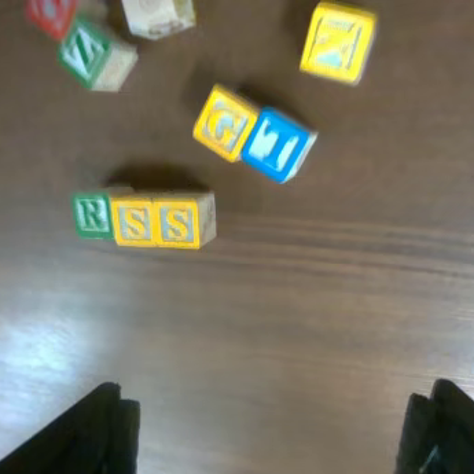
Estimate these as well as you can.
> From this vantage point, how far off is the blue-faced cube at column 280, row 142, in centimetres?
about 24.7 centimetres
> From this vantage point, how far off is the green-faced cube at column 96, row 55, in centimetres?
about 26.4 centimetres
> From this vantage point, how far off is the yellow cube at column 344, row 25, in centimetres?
about 22.0 centimetres
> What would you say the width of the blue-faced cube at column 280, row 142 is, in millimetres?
about 32 millimetres
